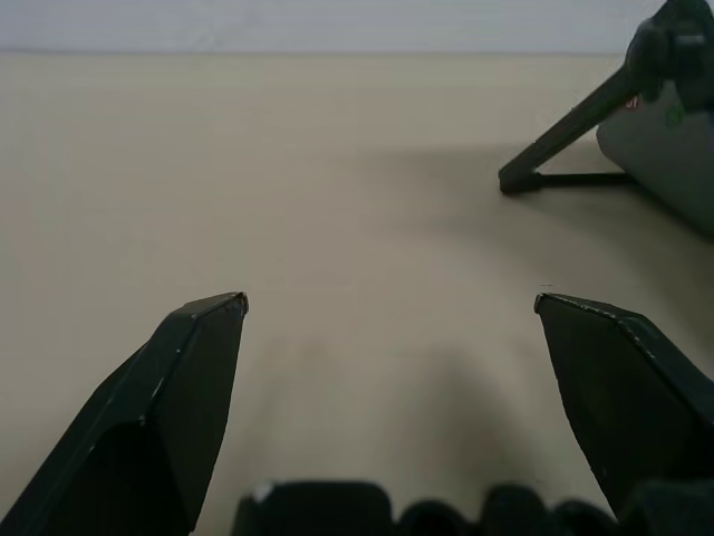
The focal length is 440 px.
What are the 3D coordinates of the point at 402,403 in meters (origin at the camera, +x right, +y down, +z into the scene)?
(0.011, 0.034, 0.112)

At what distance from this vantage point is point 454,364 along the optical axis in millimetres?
122

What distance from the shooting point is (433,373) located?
120 millimetres

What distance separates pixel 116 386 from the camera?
6.2 centimetres

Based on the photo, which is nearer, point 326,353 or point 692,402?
point 692,402

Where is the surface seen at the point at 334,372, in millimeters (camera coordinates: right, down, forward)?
(-6, 27, 116)

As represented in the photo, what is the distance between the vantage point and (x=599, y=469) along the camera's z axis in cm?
7.6

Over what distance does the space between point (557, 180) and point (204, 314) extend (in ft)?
0.633

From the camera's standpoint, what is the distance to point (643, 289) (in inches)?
6.02

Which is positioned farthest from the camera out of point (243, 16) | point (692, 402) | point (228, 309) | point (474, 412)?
point (243, 16)

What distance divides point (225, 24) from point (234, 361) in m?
0.439

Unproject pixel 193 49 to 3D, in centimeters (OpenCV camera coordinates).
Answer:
(-16.1, -21.6, 42.8)

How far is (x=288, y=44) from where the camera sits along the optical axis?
0.438m

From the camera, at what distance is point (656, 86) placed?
12.4 centimetres

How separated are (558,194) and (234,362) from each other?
0.178m

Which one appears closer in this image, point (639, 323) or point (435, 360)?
point (639, 323)

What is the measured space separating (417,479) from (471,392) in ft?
0.094

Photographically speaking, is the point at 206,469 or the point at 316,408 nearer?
the point at 206,469

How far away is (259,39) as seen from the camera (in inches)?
17.06

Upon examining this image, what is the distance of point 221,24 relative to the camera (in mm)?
426

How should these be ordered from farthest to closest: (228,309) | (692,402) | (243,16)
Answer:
1. (243,16)
2. (228,309)
3. (692,402)

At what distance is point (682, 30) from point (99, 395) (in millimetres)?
156

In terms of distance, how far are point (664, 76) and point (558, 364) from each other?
9.0cm
